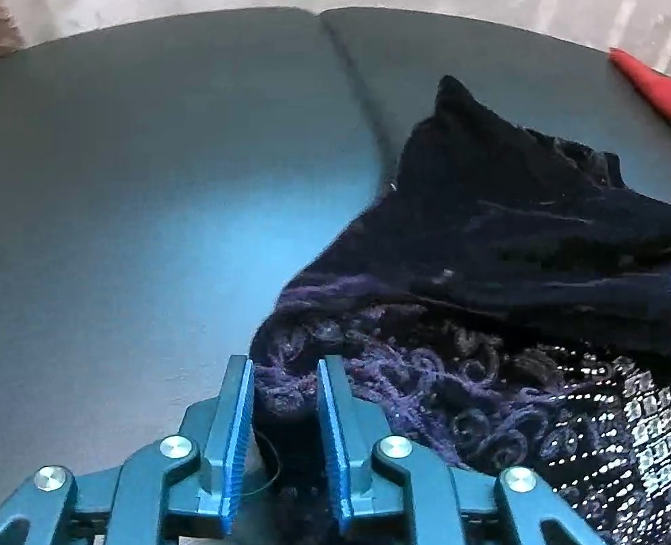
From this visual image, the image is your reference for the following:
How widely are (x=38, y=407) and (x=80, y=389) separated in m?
0.025

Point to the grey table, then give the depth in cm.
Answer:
(104, 205), 22.1 cm

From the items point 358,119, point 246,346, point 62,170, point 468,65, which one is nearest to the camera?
point 246,346

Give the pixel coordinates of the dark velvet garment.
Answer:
(549, 272)

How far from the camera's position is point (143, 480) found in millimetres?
63

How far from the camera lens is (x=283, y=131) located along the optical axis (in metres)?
0.274

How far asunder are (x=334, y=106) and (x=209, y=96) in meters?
0.097

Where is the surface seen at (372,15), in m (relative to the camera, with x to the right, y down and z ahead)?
(0.050, -0.290, 0.407)

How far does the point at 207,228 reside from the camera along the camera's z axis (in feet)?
0.724

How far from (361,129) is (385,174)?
0.048 metres

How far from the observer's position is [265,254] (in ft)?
0.709

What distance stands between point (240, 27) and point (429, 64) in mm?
193

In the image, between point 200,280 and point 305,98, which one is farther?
point 305,98

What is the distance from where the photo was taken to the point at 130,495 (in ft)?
0.191

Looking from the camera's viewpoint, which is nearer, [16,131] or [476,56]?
[16,131]

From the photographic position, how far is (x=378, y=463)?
2.98 inches

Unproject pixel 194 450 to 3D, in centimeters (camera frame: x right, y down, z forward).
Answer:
(-2.7, 3.5, 7.3)

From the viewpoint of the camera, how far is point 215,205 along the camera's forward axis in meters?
0.231

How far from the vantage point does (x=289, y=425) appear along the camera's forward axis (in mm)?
123
